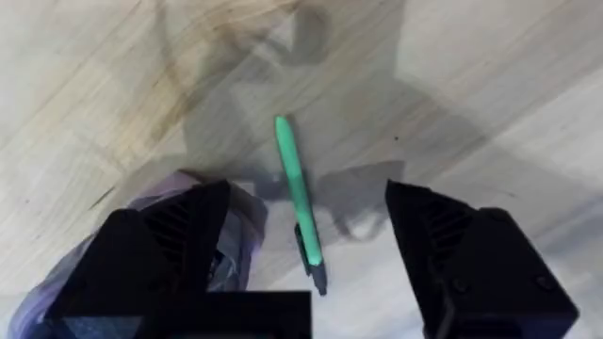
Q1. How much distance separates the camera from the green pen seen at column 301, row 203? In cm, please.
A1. 23.3 centimetres

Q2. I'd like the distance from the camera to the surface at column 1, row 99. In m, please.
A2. 0.220 metres

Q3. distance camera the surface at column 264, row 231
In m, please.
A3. 0.254 metres

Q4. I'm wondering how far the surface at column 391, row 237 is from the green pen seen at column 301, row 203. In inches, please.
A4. 2.9 inches

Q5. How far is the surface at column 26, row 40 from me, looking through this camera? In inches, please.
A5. 8.0 inches

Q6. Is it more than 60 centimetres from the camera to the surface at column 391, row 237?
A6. No

